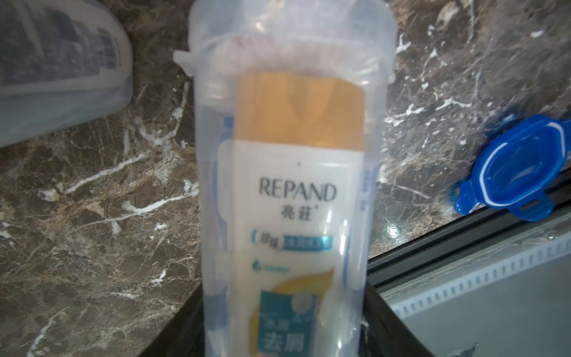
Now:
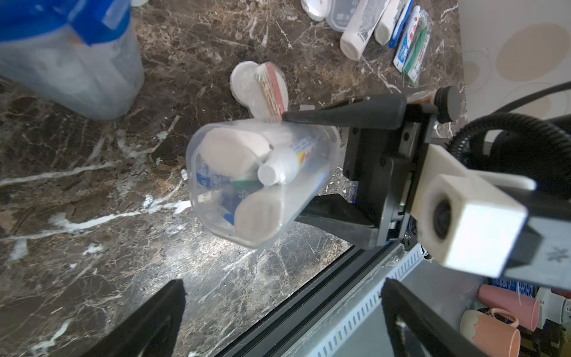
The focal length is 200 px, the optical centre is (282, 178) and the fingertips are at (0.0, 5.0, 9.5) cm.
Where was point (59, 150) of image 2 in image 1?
[100, 150]
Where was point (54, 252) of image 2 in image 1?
[136, 229]
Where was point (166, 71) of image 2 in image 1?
[153, 18]
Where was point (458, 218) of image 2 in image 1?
out of view
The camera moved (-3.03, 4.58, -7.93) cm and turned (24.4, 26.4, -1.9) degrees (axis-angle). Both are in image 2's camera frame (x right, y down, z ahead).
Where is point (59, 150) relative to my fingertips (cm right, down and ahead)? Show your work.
Same point in image 1: (100, 150)
Lens distortion: small
Without the rotation = (100, 150) rotated by (-24.4, -26.4, 1.9) degrees = (-244, 240)
Shift in x = -244 - 59 = -303 px
Pixels from centre = -244 - 282 = -526 px
Depth = (focal length × move right - pixels from centre × move ahead) / shift = (200 × (-3.03) - (-526) × (-7.93)) / (-303) = (-606 - 4171.18) / (-303) = -4777.18 / (-303) = 15.8 cm
Right of the camera ≈ -17.8 cm
Down from the camera ≈ -2.1 cm
From the fingertips = (right, down, depth) - fingertips = (-17.8, -2.1, 15.8) - (0.0, 5.0, 9.5) = (-17.8, -7.1, 6.3) cm
Is that point where the fingertips would close? no
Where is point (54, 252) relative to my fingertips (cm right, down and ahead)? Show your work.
Same point in image 1: (136, 229)
Lens distortion: small
Without the rotation = (136, 229) rotated by (-24.4, -26.4, 1.9) degrees = (-261, 446)
Shift in x = -261 - 54 = -315 px
Pixels from centre = -261 - 282 = -543 px
Depth = (focal length × move right - pixels from centre × move ahead) / shift = (200 × (-3.03) - (-543) × (-7.93)) / (-315) = (-606 - 4305.99) / (-315) = -4911.99 / (-315) = 15.6 cm
Right of the camera ≈ -17.9 cm
Down from the camera ≈ 5.4 cm
From the fingertips = (right, down, depth) - fingertips = (-17.9, 5.4, 15.6) - (0.0, 5.0, 9.5) = (-17.9, 0.4, 6.1) cm
Is that point where the fingertips would close? no
